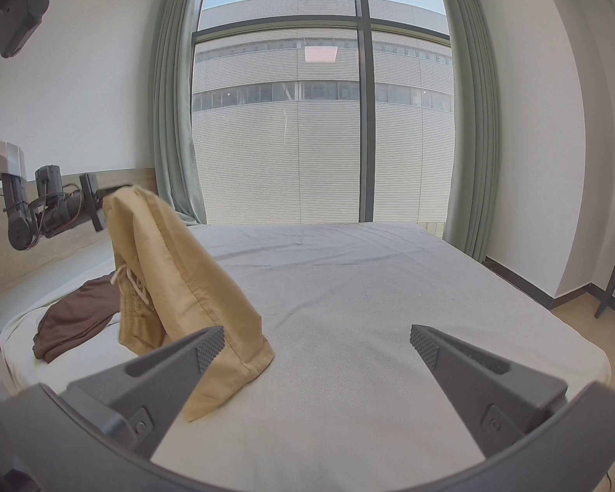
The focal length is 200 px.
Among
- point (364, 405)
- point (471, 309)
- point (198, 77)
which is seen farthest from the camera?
point (198, 77)

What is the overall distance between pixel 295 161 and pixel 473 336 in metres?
1.472

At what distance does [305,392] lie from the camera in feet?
1.099

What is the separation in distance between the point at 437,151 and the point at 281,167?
1.228 metres

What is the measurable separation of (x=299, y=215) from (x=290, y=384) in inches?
52.97

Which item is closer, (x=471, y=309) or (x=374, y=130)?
(x=471, y=309)

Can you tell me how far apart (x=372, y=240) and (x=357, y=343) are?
71.3 centimetres

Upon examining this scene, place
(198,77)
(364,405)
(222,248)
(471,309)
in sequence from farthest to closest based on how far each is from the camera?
(198,77)
(222,248)
(471,309)
(364,405)

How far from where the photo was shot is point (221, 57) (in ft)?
3.722

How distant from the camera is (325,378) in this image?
36.2 cm

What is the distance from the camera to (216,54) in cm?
112.3

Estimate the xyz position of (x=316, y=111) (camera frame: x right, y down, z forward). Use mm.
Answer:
(56, -1009, 1322)

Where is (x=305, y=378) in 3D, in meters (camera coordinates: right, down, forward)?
(-0.005, 0.264, 0.365)

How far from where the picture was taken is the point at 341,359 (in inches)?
15.82

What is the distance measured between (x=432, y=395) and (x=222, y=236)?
1249 millimetres

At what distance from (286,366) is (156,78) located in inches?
77.69

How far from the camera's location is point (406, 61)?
104.8 cm

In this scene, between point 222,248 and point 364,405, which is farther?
point 222,248

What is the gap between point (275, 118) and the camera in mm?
1337

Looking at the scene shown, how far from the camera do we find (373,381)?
13.47 inches

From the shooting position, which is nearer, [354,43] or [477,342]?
[477,342]

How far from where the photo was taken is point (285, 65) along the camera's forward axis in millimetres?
1181

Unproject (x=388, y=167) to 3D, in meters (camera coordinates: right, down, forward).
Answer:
(0.596, -0.574, 1.348)
